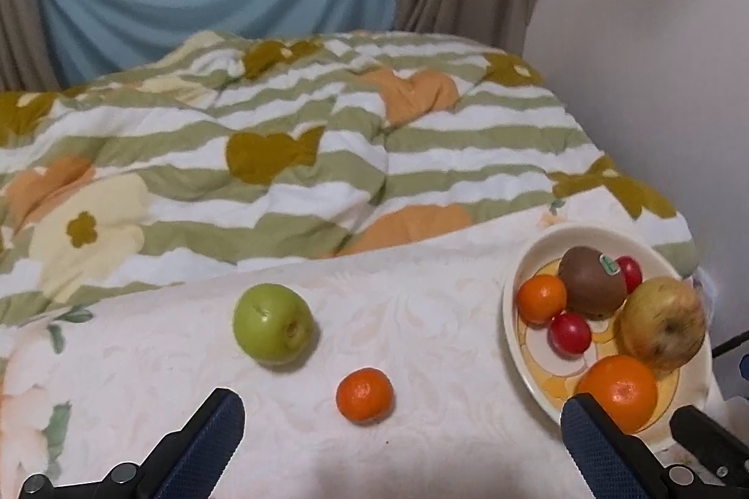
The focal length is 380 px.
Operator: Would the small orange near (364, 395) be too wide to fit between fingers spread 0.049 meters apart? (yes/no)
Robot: No.
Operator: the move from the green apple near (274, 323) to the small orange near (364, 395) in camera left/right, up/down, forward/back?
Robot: Right: 0.06 meters; down: 0.04 meters; back: 0.01 meters.
